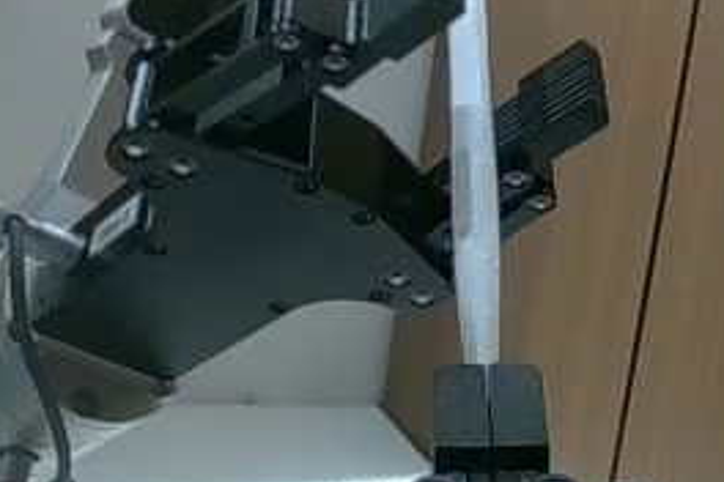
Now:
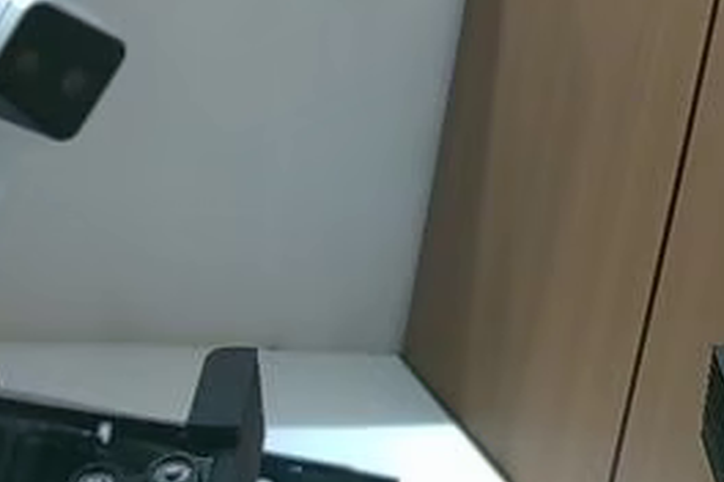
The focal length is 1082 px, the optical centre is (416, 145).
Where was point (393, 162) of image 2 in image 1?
hidden
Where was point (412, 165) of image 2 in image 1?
hidden
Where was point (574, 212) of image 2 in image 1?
[553, 249]
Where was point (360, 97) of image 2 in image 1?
hidden
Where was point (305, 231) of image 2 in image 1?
hidden
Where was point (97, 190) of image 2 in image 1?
hidden
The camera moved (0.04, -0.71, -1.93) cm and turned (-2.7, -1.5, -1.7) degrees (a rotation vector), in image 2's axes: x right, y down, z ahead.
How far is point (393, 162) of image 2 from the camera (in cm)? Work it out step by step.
Same point in image 1: hidden, so can't triangulate
Estimated depth ≈ 94.6 cm
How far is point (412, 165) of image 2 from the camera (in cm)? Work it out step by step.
Same point in image 1: hidden, so can't triangulate
Estimated depth ≈ 95.3 cm
